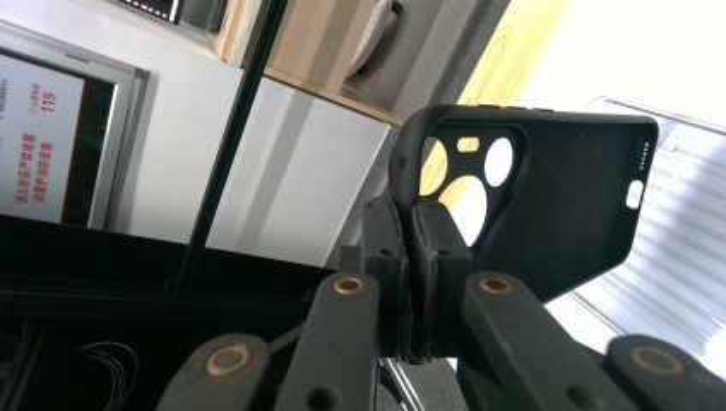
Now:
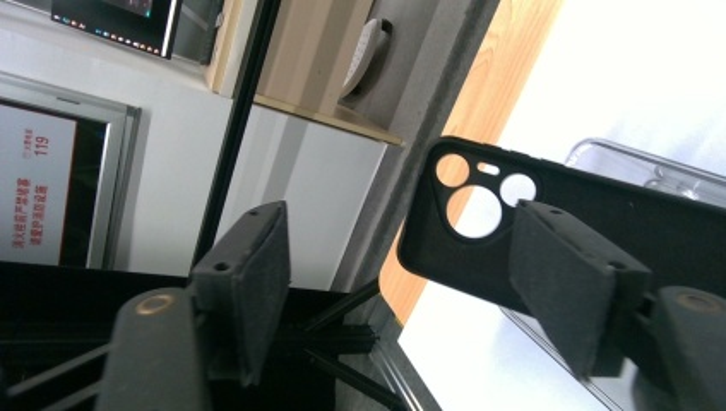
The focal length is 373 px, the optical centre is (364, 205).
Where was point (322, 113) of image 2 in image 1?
[328, 90]
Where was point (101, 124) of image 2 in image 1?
[109, 84]
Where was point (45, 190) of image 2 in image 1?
[50, 148]
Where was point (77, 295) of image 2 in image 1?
[80, 253]
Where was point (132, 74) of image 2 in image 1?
[142, 36]
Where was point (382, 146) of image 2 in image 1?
[385, 127]
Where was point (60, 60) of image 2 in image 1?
[71, 16]
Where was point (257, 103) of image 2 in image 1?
[266, 75]
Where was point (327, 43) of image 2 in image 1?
[338, 19]
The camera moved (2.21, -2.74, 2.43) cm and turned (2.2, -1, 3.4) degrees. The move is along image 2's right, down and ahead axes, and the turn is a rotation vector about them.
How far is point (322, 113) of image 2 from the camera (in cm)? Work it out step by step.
In image 1: (328, 90)
Lens distortion: small
Corrected for the turn = (328, 90) rotated by (-2.2, 1, -3.4) degrees = (329, 108)
Parallax in x = 329 - 322 = 7 px, too small to triangulate
Depth ~ 133.6 cm
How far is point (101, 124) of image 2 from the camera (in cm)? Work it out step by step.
In image 1: (109, 84)
Lens distortion: small
Corrected for the turn = (109, 84) rotated by (-2.2, 1, -3.4) degrees = (115, 116)
Parallax in x = 115 - 101 = 14 px
Pixels from centre = 115 - 364 = -249 px
Depth = (focal length * move right - pixels from centre * move ahead) / parallax = (373 * 2.21 - (-249) * 2.43) / 14 = (824.33 - (-605.07)) / 14 = 1429.4 / 14 = 102.1 cm
